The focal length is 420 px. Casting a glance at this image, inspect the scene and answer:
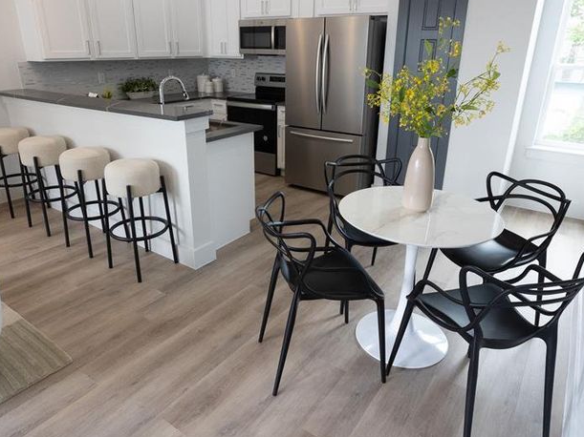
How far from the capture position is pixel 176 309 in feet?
8.63

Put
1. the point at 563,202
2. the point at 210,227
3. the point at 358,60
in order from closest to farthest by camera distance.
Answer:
the point at 563,202 → the point at 210,227 → the point at 358,60

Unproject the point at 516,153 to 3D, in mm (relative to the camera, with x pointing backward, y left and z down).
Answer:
(-4335, -2315, -678)

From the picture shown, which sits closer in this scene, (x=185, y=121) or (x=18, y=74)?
(x=185, y=121)

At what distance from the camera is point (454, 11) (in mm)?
3517

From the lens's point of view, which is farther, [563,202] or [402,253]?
[402,253]

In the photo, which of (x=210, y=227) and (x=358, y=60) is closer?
(x=210, y=227)

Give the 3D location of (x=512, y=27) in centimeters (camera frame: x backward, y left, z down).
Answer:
(-333, -176, -153)

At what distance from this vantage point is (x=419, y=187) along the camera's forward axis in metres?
2.09

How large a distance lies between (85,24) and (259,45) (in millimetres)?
1910

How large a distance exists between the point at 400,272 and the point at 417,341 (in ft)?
2.66

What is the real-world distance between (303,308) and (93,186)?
225cm

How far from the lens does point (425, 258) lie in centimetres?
336

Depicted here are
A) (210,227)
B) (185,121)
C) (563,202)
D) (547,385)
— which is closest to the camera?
(547,385)

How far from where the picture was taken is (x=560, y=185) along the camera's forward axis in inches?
166

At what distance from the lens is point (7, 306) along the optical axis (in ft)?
8.65

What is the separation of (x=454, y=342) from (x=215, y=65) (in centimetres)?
520

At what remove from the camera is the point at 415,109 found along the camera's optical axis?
1.91 metres

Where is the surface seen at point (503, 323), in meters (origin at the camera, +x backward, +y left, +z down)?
(-1.71, -0.85, 0.43)

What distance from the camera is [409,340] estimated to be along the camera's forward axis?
233 centimetres

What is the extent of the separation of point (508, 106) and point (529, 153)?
3.27 feet

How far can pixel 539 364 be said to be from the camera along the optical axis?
2.22 meters

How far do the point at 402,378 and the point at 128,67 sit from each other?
16.0 ft
